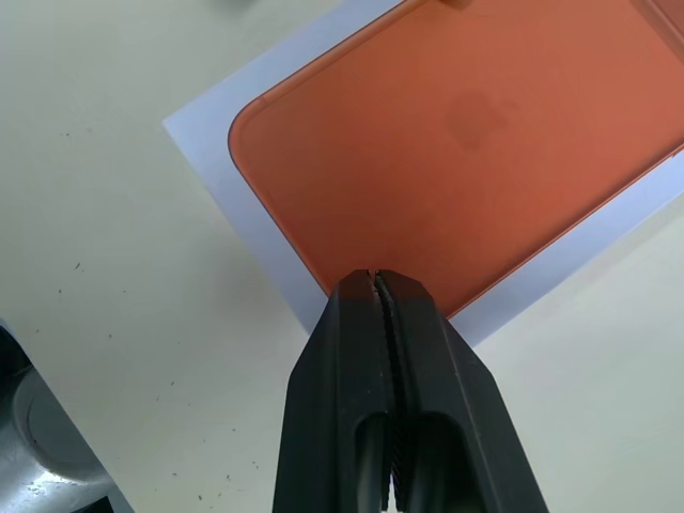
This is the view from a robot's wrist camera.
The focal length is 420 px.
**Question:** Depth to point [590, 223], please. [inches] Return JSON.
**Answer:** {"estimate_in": 4.2}

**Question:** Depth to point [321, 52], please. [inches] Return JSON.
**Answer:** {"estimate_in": 4.4}

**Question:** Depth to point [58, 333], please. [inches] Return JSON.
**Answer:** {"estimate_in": 5.3}

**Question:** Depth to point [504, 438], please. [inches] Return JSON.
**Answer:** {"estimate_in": 2.3}

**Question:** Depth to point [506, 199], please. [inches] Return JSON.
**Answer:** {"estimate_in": 4.1}

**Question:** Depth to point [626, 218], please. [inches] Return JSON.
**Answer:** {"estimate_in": 4.3}

